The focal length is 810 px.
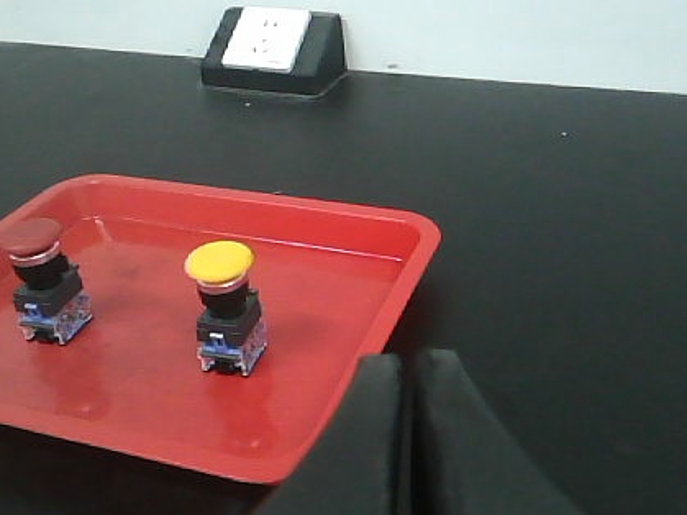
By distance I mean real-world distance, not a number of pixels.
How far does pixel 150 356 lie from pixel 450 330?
19.2 centimetres

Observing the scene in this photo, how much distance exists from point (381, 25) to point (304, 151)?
230 millimetres

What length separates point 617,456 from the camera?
431mm

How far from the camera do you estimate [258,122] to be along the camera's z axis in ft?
2.78

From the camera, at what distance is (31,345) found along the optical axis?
1.816 ft

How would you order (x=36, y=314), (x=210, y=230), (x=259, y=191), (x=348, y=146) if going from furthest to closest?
(x=348, y=146)
(x=259, y=191)
(x=210, y=230)
(x=36, y=314)

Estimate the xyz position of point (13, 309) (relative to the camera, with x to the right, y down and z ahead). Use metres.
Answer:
(-0.228, 0.035, 0.591)

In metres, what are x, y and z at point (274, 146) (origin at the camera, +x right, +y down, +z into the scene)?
(-0.067, -0.108, 0.794)

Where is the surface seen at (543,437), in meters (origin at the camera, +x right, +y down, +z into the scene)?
(0.110, 0.099, 0.447)

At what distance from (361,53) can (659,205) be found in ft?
1.43

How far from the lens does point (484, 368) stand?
497mm

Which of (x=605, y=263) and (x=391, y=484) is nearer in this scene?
(x=391, y=484)

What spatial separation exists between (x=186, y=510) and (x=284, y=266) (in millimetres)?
220

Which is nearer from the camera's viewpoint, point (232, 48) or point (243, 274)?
point (243, 274)

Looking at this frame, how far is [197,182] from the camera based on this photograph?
742 millimetres

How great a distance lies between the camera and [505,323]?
532 mm

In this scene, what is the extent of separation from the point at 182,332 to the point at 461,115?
40.6 centimetres

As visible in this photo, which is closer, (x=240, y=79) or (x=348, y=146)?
(x=348, y=146)

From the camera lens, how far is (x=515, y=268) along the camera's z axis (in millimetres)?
584

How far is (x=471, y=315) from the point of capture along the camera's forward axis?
1.776 feet

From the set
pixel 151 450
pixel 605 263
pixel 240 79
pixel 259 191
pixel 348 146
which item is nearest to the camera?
pixel 151 450

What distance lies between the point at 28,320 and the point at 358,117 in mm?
411

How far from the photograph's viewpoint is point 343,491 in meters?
0.08
